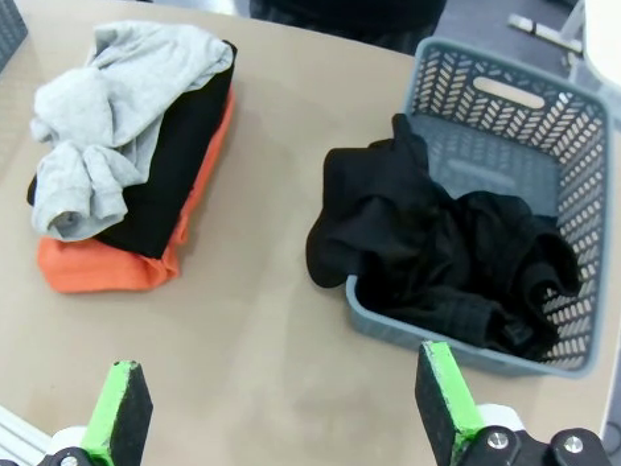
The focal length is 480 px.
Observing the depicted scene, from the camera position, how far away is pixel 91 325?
0.482m

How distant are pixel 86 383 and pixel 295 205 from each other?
303mm

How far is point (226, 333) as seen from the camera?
1.578 feet

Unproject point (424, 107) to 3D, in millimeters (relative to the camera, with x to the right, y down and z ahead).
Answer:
(138, -152, 556)

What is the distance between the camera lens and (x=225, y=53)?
48.3 cm

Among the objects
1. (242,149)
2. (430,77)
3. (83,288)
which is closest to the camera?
(83,288)

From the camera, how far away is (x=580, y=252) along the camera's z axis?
1.403 feet

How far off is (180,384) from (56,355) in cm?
15.1

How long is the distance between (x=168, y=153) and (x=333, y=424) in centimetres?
31.3

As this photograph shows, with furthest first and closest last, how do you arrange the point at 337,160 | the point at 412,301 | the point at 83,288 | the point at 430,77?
1. the point at 430,77
2. the point at 83,288
3. the point at 337,160
4. the point at 412,301

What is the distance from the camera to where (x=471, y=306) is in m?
0.351

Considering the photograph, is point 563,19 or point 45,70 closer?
point 45,70

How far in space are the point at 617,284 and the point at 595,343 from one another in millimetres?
200

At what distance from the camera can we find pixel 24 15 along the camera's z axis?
668mm

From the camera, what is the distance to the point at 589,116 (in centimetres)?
46.4

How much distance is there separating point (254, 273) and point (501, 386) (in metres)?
0.288

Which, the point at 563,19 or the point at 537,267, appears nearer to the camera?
the point at 537,267

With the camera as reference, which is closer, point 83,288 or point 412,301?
point 412,301

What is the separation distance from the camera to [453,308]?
13.94 inches

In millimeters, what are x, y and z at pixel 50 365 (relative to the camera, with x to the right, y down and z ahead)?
(-288, 146, 465)

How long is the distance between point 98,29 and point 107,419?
493 mm

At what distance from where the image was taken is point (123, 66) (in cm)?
47.7

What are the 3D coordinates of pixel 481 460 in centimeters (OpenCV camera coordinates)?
(3.4, 4.5, 8.5)
